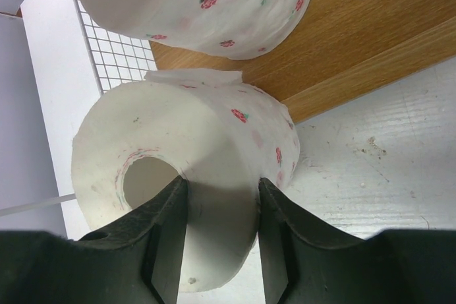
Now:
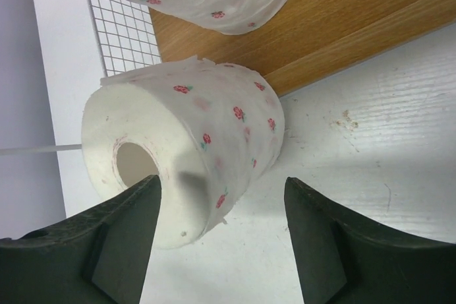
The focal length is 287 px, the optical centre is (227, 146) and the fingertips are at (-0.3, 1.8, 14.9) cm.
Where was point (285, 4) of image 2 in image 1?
[297, 26]
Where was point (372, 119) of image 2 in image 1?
[402, 145]
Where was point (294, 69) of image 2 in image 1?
[312, 95]
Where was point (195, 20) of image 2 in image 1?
[202, 50]
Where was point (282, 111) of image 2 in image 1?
[298, 139]
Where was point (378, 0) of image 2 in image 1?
[403, 20]
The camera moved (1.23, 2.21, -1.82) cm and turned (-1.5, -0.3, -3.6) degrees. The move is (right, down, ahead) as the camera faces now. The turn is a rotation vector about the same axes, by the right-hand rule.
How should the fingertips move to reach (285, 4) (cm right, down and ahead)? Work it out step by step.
Match in image 1: (297, 26)
Lens distortion: small
With the camera's turn undone = (297, 26) rotated by (1.5, 0.3, 3.6) degrees = (307, 22)
Shift in x = 307 - 285 = 22 px
Pixels from centre = 307 - 227 = 80 px
Depth = (focal length * move right - pixels from centre * move ahead) / shift = (287 * 1.23 - 80 * (-1.82)) / 22 = (353.01 - (-145.6)) / 22 = 498.61 / 22 = 22.7 cm
Right of the camera = (x - centre x) * depth / focal length = (285 - 227) * 22.7 / 287 = 4.6 cm
Down from the camera = (y - centre y) * depth / focal length = (4 - 146) * 22.7 / 287 = -11.2 cm
From the fingertips = (right, down, depth) - fingertips = (4.6, -11.2, 22.7) - (-0.3, 1.8, 14.9) = (4.9, -13.0, 7.8) cm
Between the fingers? no
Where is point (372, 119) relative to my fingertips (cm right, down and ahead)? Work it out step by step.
Match in image 1: (402, 145)
Lens distortion: small
With the camera's turn undone = (402, 145) rotated by (1.5, 0.3, 3.6) degrees = (404, 149)
Shift in x = 404 - 372 = 32 px
Pixels from centre = 404 - 227 = 177 px
Depth = (focal length * move right - pixels from centre * move ahead) / shift = (287 * 1.23 - 177 * (-1.82)) / 32 = (353.01 - (-322.14)) / 32 = 675.15 / 32 = 21.1 cm
Right of the camera = (x - centre x) * depth / focal length = (372 - 227) * 21.1 / 287 = 10.7 cm
Down from the camera = (y - centre y) * depth / focal length = (119 - 146) * 21.1 / 287 = -2.0 cm
From the fingertips = (right, down, depth) - fingertips = (10.7, -2.0, 21.1) - (-0.3, 1.8, 14.9) = (11.0, -3.8, 6.2) cm
Between the fingers? no
